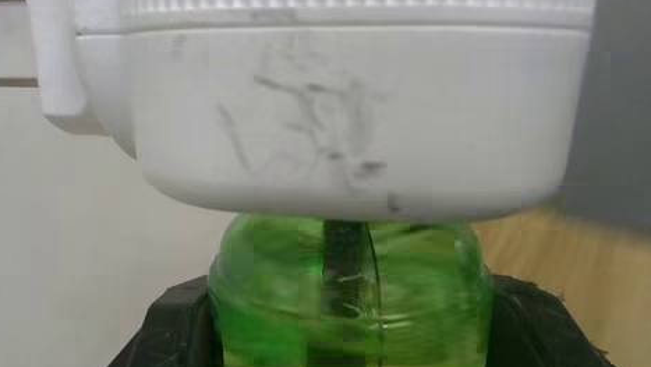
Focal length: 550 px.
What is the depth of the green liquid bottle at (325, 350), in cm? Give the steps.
Physical span ≈ 3.6 cm
Edges: (224, 345), (484, 359)
Span in the image = √((484 - 224)² + (359 - 345)²) = 260 px
Depth = focal length × physical span / span in the image = 550 × 3.6 / 260 = 7.6 cm
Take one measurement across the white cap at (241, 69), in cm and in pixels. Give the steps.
Physical span ≈ 6.5 cm
Edges: (38, 69), (583, 69)
Span in the image = 583 - 38 = 545 px
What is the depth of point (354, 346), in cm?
7.2
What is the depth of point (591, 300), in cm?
32.3
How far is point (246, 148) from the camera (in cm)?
5.6
